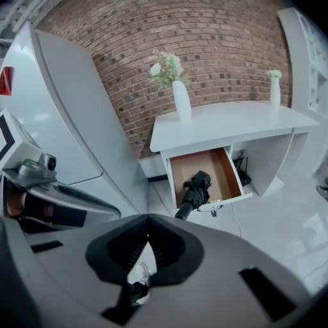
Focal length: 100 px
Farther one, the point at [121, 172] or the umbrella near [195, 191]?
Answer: I'd go with the point at [121, 172].
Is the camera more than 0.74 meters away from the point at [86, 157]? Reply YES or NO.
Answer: NO
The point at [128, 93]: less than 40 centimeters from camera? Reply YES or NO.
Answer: NO
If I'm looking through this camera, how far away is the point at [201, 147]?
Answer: The point at [201, 147] sits about 40.3 centimeters away.
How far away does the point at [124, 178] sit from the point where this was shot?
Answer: Maybe 62.8 centimeters.
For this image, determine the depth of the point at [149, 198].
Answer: Roughly 104.3 centimeters.
